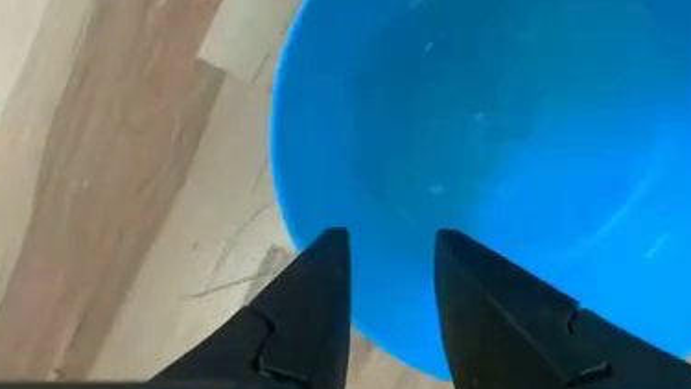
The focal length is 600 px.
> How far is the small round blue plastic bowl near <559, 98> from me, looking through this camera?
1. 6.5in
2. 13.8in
1
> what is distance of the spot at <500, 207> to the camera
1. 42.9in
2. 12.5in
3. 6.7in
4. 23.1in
3
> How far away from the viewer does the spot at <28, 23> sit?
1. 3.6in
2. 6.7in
2
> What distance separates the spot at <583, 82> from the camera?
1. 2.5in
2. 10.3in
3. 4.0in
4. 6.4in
4
